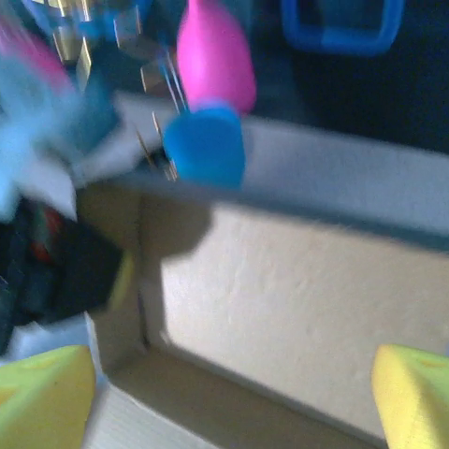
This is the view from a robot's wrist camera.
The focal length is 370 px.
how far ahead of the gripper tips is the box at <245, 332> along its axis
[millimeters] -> 110
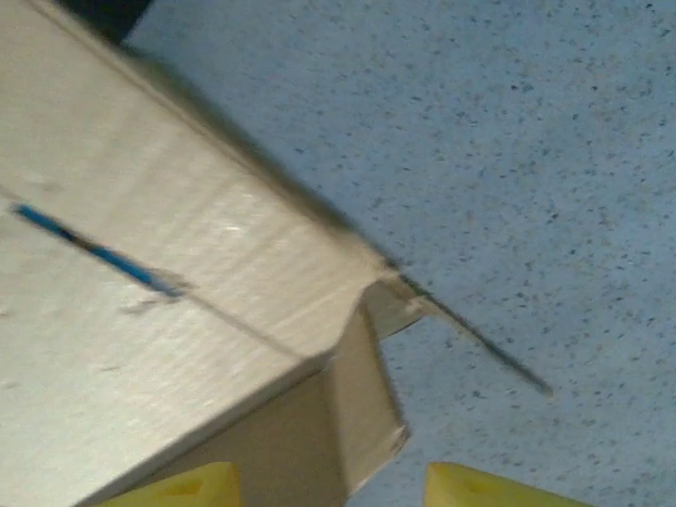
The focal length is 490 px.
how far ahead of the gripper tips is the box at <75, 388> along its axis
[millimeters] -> 58
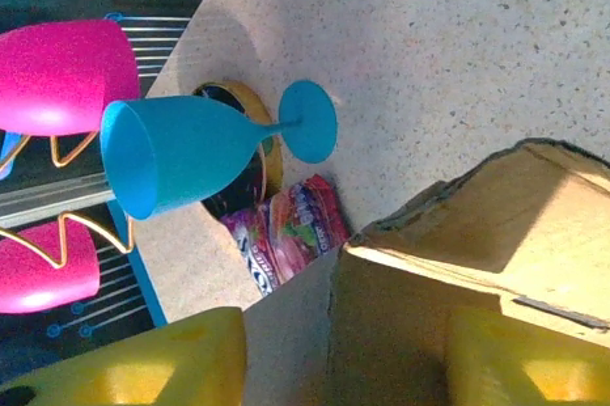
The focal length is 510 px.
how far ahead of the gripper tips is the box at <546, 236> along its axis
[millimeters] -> 19
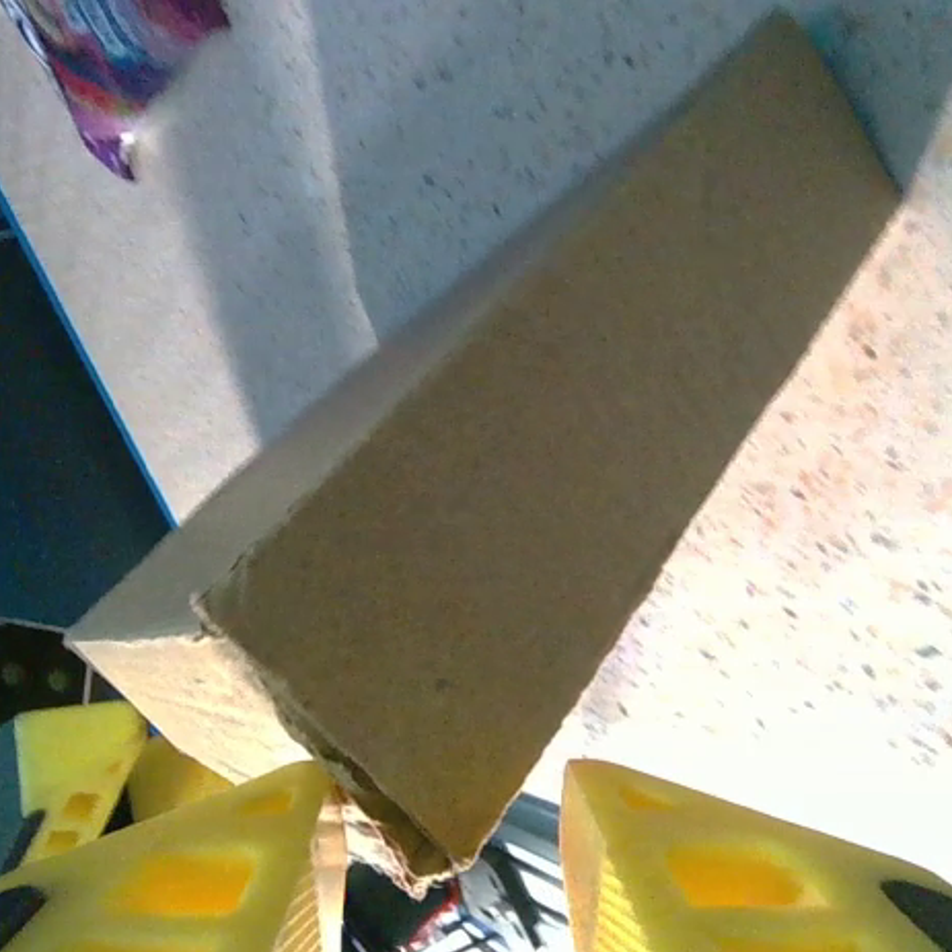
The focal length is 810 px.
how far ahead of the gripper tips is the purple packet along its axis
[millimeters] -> 285
